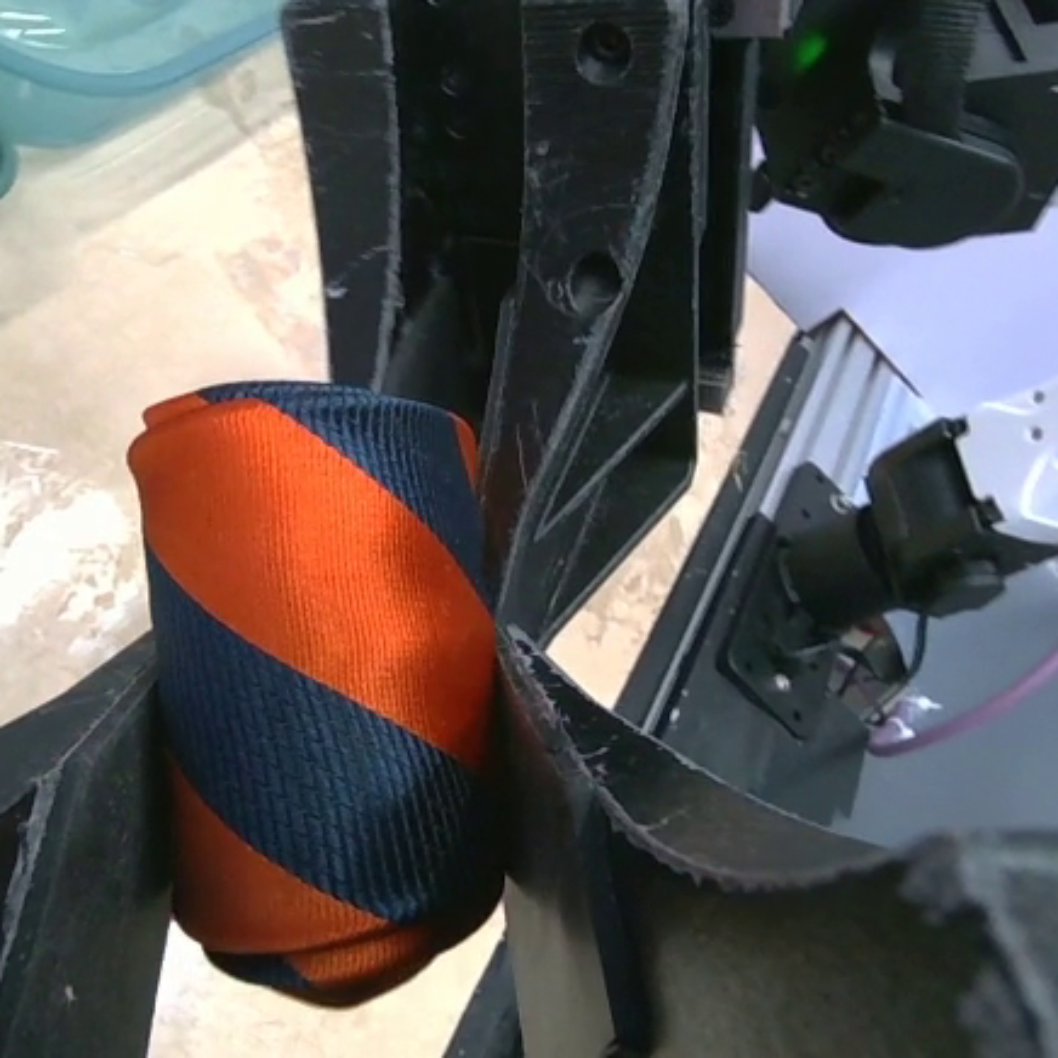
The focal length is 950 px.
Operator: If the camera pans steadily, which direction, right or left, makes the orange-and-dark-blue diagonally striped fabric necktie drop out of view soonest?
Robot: Right.
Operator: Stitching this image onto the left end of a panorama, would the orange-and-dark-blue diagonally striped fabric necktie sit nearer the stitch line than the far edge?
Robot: No.
